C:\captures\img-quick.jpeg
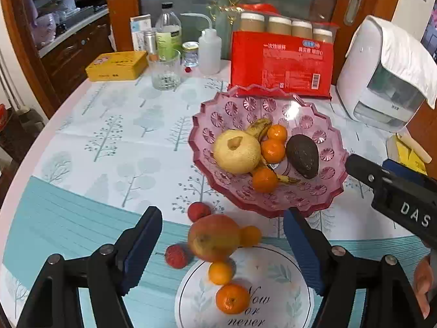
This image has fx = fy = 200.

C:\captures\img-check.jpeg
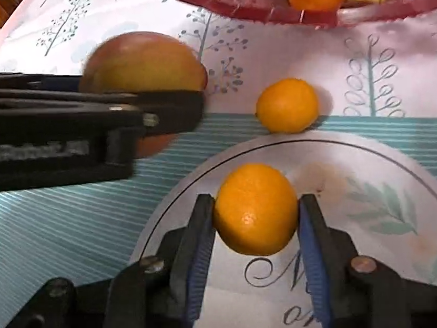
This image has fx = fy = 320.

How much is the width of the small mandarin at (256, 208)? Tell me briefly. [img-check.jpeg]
About 3.1 centimetres.
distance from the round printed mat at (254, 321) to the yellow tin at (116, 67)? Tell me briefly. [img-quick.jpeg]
Looks like 65.0 centimetres.
